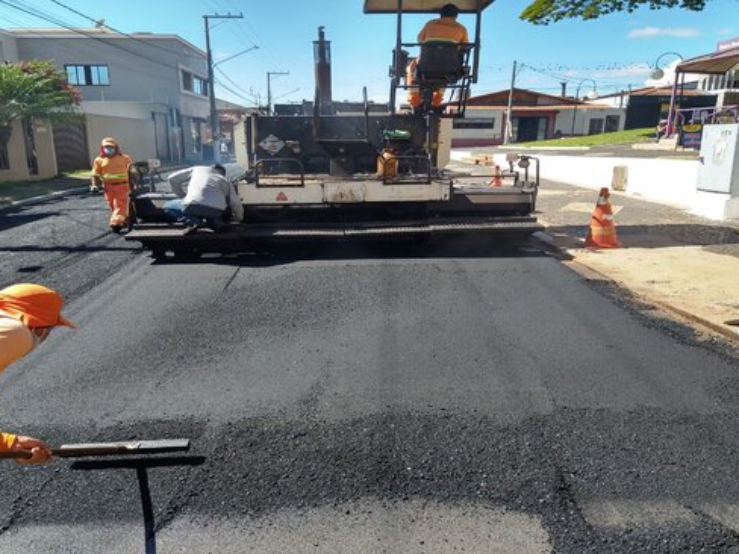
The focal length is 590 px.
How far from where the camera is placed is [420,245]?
848cm

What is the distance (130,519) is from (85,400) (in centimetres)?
141

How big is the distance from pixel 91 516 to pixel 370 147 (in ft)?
23.2

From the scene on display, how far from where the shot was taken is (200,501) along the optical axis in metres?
2.79

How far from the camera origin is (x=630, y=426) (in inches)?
138

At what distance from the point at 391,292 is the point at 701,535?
12.9ft

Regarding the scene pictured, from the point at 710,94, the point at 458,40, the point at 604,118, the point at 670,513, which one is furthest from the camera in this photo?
the point at 604,118

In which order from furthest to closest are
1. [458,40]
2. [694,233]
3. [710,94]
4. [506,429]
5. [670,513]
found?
[710,94] > [694,233] > [458,40] > [506,429] > [670,513]

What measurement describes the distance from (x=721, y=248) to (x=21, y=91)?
20.8m

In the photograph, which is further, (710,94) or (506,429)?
(710,94)

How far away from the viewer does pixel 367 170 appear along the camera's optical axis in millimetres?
9009

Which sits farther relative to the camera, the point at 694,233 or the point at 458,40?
the point at 694,233

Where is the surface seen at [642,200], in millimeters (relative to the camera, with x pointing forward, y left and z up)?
(13406, -6085, 1709)

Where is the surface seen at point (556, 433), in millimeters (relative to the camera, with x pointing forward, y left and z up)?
(3421, -1069, -899)

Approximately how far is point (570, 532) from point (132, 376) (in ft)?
10.0

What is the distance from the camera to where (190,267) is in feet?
24.4

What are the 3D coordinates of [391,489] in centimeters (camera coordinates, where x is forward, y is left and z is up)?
(291, -11, -105)

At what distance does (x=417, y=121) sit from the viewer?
8.84 metres

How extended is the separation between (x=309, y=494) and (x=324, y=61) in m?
7.49

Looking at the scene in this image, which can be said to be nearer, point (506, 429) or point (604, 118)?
point (506, 429)

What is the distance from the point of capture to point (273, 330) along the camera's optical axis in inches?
202

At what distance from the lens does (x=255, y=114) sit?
8.60 m

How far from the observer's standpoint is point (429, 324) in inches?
207
